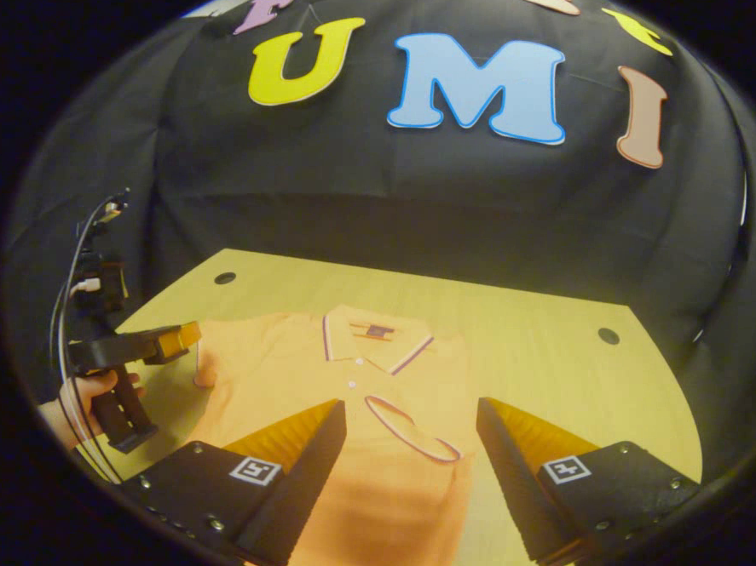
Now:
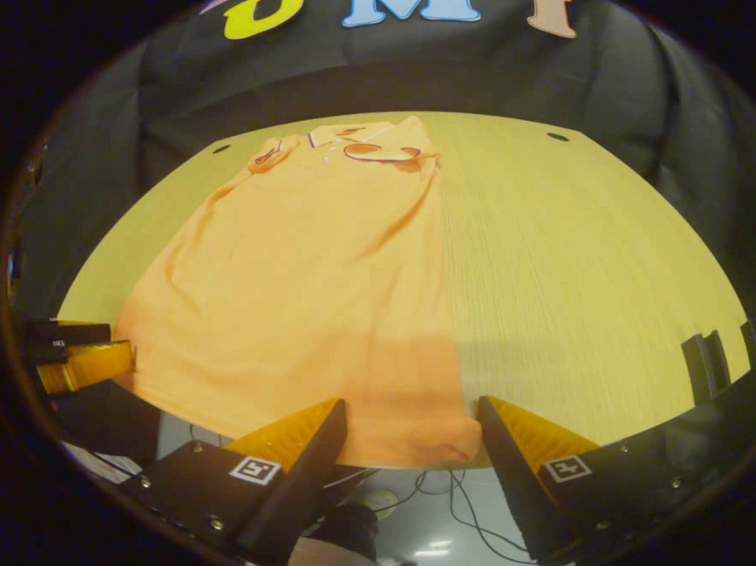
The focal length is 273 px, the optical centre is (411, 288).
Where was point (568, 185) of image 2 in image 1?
hidden
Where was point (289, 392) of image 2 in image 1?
out of view
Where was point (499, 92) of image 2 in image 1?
[559, 261]
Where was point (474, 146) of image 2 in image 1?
[520, 394]
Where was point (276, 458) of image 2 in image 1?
on the gripper
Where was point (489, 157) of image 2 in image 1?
hidden
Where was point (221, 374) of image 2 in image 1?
out of view
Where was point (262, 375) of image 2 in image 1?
out of view
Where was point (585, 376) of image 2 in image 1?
out of view
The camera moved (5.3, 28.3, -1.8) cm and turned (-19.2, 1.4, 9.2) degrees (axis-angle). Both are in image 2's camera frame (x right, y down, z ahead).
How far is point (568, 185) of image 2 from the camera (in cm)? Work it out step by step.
Match in image 1: hidden, so can't triangulate
Depth ~ 30.6 cm
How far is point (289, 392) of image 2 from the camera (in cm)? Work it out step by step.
Match in image 1: out of view, so can't triangulate
Depth ~ 14.4 cm
